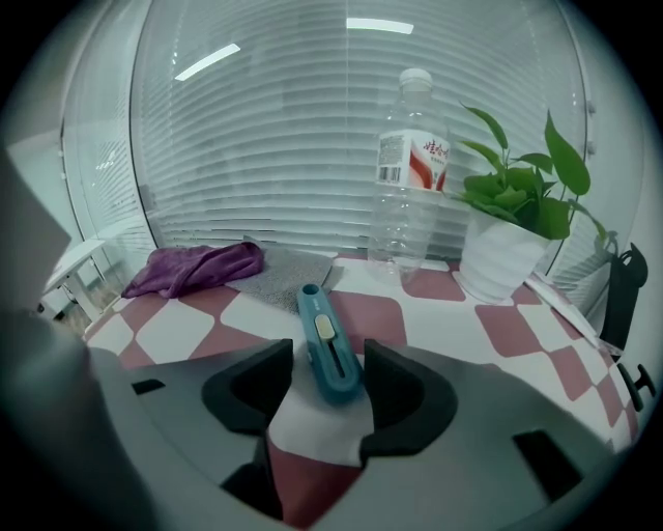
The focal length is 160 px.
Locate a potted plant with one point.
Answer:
(513,218)

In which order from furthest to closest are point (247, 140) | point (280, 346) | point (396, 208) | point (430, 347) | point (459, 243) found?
point (459, 243)
point (247, 140)
point (396, 208)
point (430, 347)
point (280, 346)

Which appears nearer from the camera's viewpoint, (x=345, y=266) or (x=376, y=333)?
(x=376, y=333)

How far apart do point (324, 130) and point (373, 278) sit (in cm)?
22.3

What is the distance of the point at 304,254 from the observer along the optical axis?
0.231 metres

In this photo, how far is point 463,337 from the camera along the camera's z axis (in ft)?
0.366

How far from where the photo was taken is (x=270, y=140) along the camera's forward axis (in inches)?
7.98

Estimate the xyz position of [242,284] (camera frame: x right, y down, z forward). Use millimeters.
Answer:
(-105, 26, 173)

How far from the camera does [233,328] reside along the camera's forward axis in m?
0.125

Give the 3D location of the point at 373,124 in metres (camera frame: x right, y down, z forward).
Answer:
(0.062, -0.195, 0.174)

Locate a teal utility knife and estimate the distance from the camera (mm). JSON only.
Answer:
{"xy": [325, 341], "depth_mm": 104}

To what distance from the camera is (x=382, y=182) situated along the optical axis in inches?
5.42

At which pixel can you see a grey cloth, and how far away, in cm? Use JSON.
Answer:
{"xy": [286, 275], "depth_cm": 19.0}

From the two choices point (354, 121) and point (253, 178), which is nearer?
point (354, 121)

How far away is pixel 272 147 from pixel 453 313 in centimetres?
33.4

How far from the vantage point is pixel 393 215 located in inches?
5.66

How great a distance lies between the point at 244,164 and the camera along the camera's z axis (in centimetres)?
22.6

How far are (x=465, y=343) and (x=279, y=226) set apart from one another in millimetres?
312

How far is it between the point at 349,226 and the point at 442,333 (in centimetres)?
20.2

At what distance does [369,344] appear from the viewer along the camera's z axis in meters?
0.088

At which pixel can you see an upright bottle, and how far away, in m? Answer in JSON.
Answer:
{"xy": [409, 167], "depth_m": 0.110}
